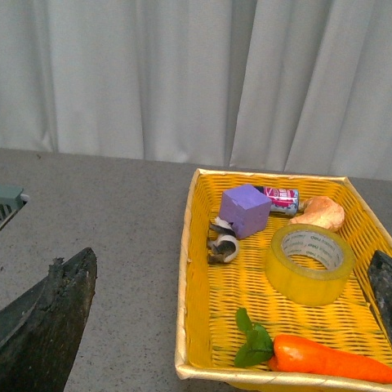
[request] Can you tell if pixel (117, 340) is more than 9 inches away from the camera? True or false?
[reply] True
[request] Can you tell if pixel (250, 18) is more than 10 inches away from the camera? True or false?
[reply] True
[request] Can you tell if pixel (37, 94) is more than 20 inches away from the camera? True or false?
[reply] True
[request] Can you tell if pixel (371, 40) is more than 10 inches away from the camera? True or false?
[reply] True
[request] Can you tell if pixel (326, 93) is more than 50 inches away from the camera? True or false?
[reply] False
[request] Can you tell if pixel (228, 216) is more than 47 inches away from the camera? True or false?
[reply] False
